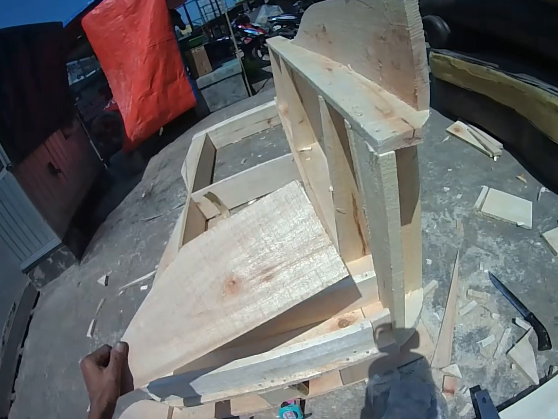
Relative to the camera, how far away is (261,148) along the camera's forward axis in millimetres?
1766

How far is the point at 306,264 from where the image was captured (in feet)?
1.302

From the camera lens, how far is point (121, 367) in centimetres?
37.9

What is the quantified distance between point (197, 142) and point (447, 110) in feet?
4.817

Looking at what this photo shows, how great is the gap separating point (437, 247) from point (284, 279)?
0.649 metres

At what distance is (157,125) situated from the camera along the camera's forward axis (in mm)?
2462

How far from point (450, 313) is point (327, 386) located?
0.375 meters

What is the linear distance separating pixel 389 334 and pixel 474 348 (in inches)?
10.67

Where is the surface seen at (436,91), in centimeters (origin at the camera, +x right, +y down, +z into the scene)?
(83.9, -68.0, 139.6)

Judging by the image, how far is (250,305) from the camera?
0.399 metres

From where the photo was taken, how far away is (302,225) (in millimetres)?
400

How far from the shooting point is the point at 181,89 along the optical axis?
243.4 cm

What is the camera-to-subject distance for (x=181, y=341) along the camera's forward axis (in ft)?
1.299

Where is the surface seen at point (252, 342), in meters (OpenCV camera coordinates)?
(-0.066, 0.293, 0.622)

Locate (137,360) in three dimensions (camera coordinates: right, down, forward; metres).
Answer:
(-0.238, 0.230, 0.398)

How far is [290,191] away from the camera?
404mm

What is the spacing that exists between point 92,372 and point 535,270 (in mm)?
1100
